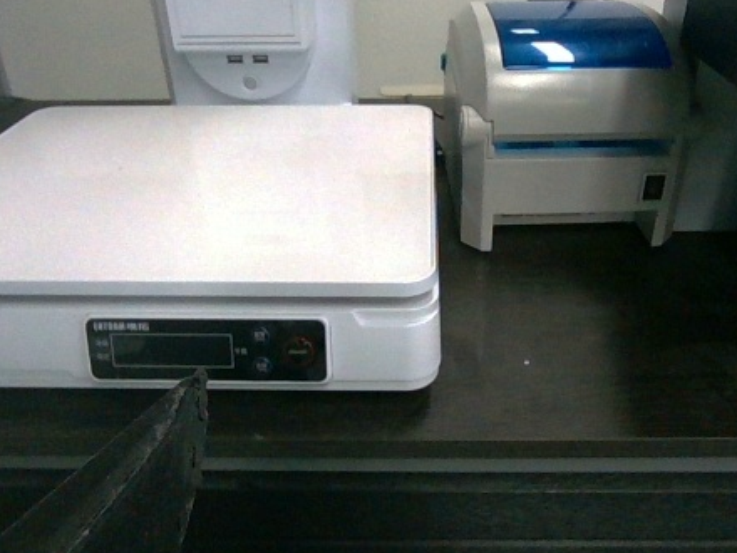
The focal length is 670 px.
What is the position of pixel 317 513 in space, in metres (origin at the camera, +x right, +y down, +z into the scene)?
(-0.029, 0.138, 0.403)

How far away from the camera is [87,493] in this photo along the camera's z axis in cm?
7.8

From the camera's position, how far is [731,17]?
0.417 m

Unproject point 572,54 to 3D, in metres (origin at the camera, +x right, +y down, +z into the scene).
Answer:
(0.151, -0.165, 0.485)

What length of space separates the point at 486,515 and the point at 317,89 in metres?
0.445

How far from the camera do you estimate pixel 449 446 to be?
0.372m

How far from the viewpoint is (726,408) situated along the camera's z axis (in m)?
0.383

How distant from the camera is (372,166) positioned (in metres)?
0.505

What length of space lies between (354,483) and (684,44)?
1.299ft

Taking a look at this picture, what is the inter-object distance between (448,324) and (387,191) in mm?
102

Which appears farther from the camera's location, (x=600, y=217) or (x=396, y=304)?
(x=600, y=217)

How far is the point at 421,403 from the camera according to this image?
1.290ft

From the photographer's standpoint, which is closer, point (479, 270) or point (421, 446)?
point (421, 446)

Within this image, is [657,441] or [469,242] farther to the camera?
[469,242]

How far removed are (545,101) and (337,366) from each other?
0.255 m

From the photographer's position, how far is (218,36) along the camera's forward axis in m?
0.611

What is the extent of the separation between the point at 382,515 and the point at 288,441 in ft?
0.253

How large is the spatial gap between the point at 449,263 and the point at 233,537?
0.240m

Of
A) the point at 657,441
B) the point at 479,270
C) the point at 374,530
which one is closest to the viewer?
the point at 657,441

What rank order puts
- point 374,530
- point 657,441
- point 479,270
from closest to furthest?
point 657,441 < point 374,530 < point 479,270

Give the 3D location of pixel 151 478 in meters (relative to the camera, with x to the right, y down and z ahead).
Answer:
(-0.026, 0.024, 0.084)

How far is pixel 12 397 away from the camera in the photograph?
1.374 ft

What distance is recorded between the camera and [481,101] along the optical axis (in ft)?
1.655
